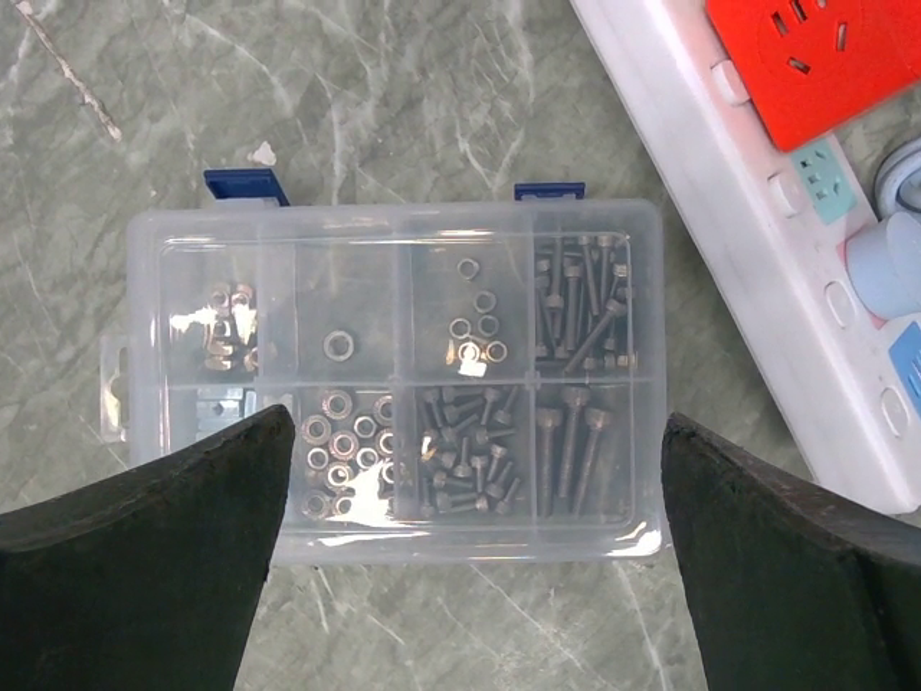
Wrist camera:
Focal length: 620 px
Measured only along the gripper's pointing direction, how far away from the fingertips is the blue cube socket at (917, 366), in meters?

0.060 m

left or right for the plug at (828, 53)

right

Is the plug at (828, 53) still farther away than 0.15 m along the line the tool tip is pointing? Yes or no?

no

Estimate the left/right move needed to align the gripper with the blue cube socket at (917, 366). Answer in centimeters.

right by 15.9 cm

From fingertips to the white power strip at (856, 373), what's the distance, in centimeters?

13.6 cm

